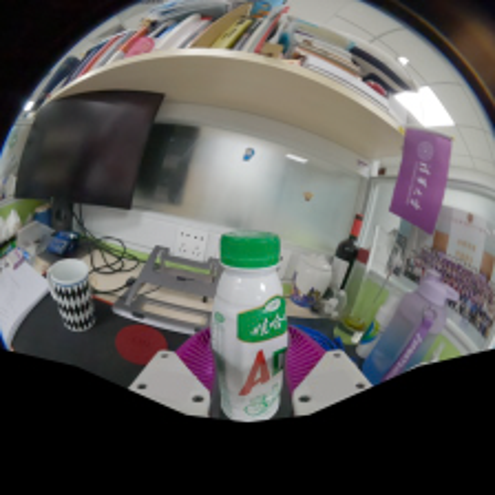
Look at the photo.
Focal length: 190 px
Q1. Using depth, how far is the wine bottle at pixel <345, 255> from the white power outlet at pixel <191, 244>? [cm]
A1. Looks like 42cm.

